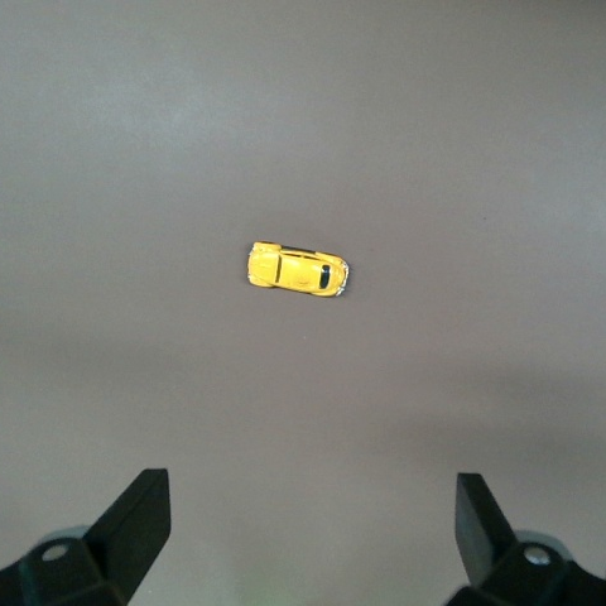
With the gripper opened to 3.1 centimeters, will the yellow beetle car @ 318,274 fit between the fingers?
No
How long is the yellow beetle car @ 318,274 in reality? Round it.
11 centimeters
